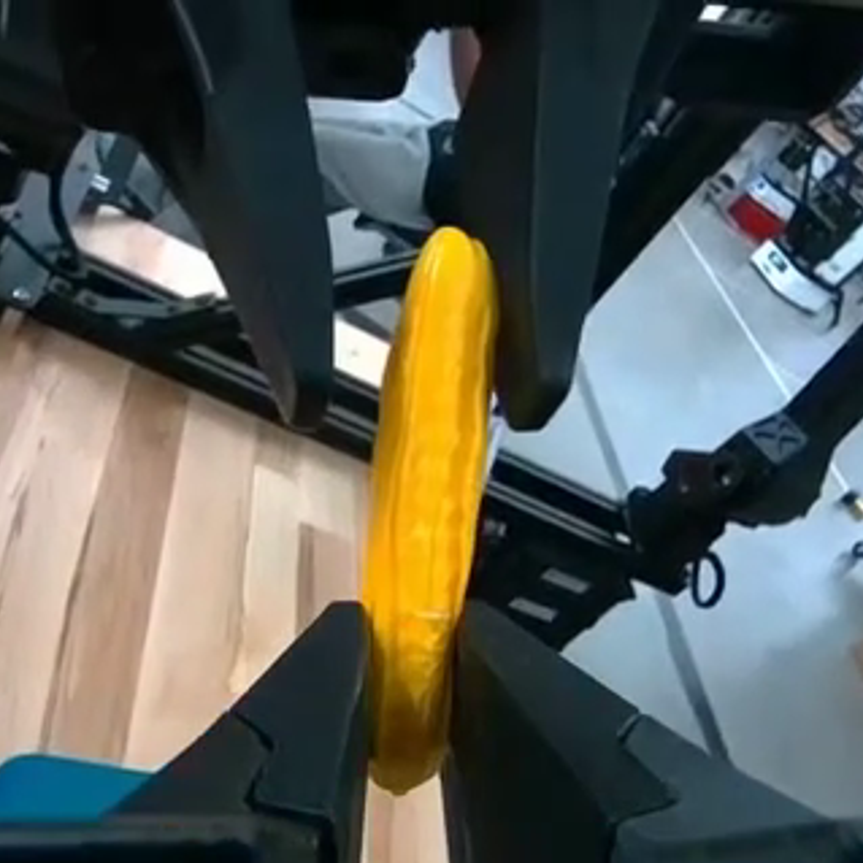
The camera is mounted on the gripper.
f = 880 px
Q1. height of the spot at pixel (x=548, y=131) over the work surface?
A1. Its height is 34.9 cm.

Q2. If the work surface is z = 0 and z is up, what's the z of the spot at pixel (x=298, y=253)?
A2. It's 32.8 cm up.

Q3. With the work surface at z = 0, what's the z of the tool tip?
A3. The drop is 29.9 cm.

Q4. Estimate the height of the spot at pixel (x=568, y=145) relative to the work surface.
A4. Its height is 34.9 cm.

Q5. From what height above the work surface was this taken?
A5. The camera is at 37.1 cm.

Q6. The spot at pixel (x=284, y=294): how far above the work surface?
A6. It's 32.5 cm up.

